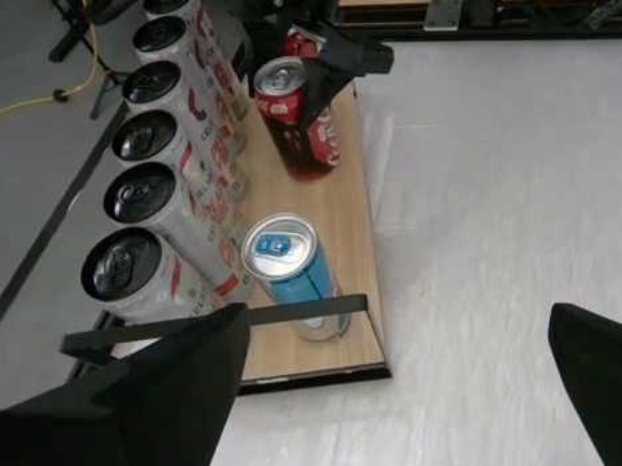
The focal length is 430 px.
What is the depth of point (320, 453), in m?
0.385
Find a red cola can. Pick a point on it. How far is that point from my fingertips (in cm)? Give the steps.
Where the fingertips would meet: at (395, 321), depth: about 11.0 cm
Red cola can: at (305, 142), depth: about 43.8 cm
Ahead = object depth - fingertip depth = 43.8 - 11.0 = 32.8 cm
Right of the fingertips: about -6.1 cm
Down from the fingertips: about -12.3 cm
Straight-line distance = sqrt(ahead^2 + right^2 + down^2) = sqrt(32.8^2 + (-6.1)^2 + (-12.3)^2) = 35.6 cm
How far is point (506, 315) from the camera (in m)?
0.423
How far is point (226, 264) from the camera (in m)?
0.377
